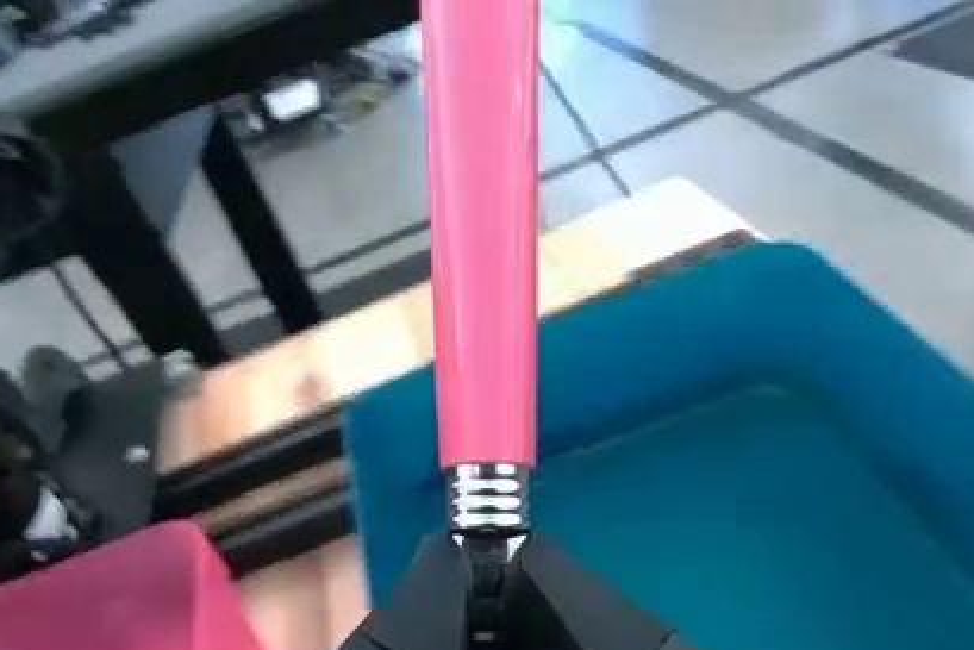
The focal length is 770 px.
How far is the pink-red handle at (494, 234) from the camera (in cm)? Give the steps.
Real size ≈ 1.4 cm
Endpoints: (432, 234), (537, 234)
Size in the image = 537 − 432 = 105 px
Depth = focal length × real size / size in the image = 770 × 1.4 / 105 = 10.3 cm
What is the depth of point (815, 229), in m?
1.746
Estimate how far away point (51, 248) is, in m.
0.620
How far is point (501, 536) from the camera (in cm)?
10.0
